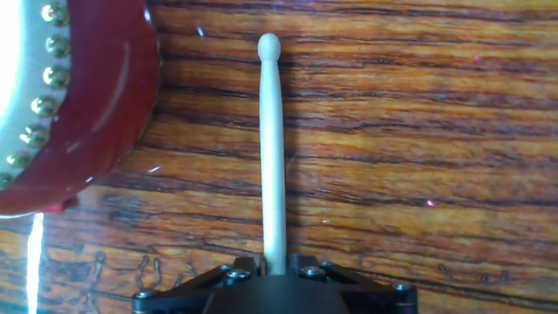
Prompt: Looking at this photo, what's the depth of the point at (409, 144)? Tell me briefly.
Response: Looks like 0.252 meters.

Prompt: Where along the depth axis is the point at (108, 63), counting from the camera? Tell me briefly.
Response: Close to 0.186 meters.

Prompt: Compute the norm of the vector from the point at (409, 144) to the point at (108, 63). Tell me briefly.
Response: Roughly 0.179 meters in a straight line.

